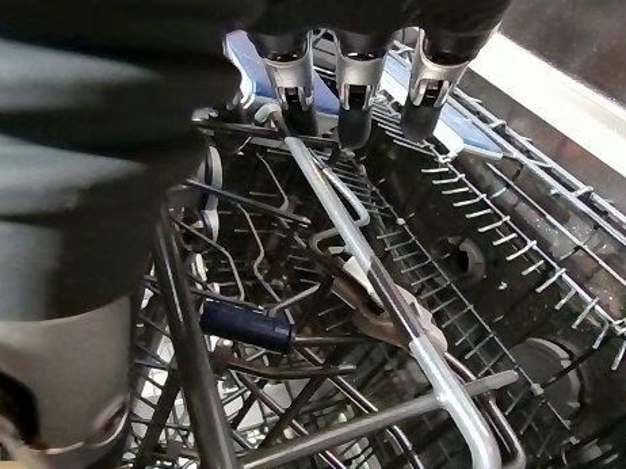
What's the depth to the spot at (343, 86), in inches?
6.7 in
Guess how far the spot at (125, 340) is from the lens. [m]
0.076 m
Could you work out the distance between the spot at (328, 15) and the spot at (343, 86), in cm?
9.4 cm
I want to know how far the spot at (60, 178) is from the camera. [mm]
49 mm
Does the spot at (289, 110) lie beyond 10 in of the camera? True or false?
false
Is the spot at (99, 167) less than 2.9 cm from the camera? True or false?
false
